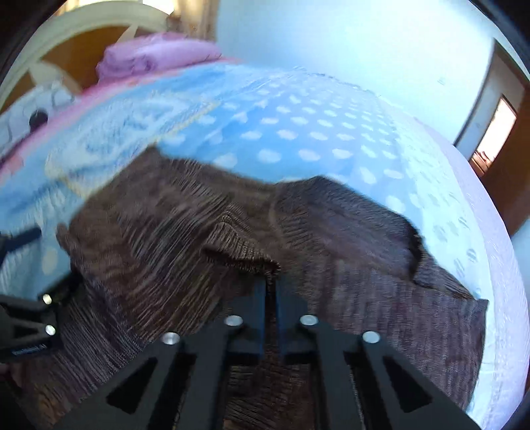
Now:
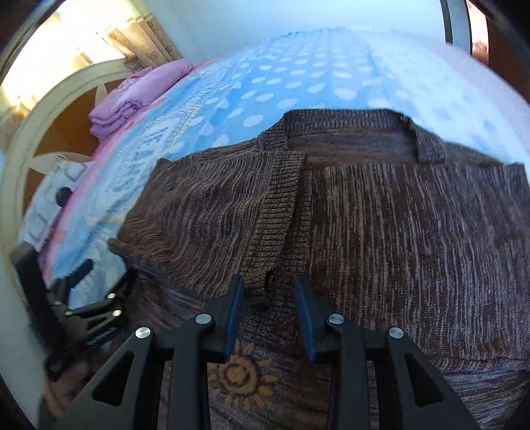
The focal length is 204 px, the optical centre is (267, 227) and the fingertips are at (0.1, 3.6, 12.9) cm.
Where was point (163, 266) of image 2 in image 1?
[116, 299]
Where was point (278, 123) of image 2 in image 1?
[303, 182]
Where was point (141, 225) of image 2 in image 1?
[102, 222]
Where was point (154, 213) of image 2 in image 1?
[123, 216]
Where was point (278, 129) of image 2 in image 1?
[301, 189]
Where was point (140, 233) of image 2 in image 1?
[99, 231]
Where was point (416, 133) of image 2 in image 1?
[422, 255]
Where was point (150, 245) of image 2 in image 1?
[106, 259]
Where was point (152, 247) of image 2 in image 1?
[108, 263]
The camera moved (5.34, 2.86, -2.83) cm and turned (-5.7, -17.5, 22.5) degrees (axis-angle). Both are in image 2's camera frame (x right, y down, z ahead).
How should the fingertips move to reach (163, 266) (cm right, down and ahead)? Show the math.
Match in image 1: (116, 299)
Lens distortion: significant, but it mostly cancels in the depth
Corrected for the turn = (116, 299) rotated by (5.7, 17.5, -22.5) degrees = (226, 302)
Disparity in x = 226 - 163 = 63 px
Pixels from centre = 226 - 267 = -41 px
Depth = (focal length × move right - pixels from centre × move ahead) / disparity = (204 × 5.34 - (-41) × (-2.83)) / 63 = (1089.36 - 116.03) / 63 = 973.33 / 63 = 15.4 cm
Right of the camera ≈ -8.7 cm
Down from the camera ≈ 3.3 cm
From the fingertips = (right, down, depth) - fingertips = (-8.7, 3.3, 15.4) - (0.1, 3.6, 12.9) = (-8.8, -0.3, 2.5) cm
Between the fingers? no
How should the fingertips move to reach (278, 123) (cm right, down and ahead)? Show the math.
Match in image 1: (303, 182)
Lens distortion: small
Corrected for the turn = (303, 182) rotated by (5.7, 17.5, -22.5) degrees = (346, 130)
Disparity in x = 346 - 278 = 68 px
Pixels from centre = 346 - 267 = 79 px
Depth = (focal length × move right - pixels from centre × move ahead) / disparity = (204 × 5.34 - 79 × (-2.83)) / 68 = (1089.36 - (-223.57)) / 68 = 1312.93 / 68 = 19.3 cm
Right of the camera ≈ 1.2 cm
Down from the camera ≈ -10.9 cm
From the fingertips = (right, down, depth) - fingertips = (1.2, -10.9, 19.3) - (0.1, 3.6, 12.9) = (1.1, -14.5, 6.4) cm
Between the fingers? no
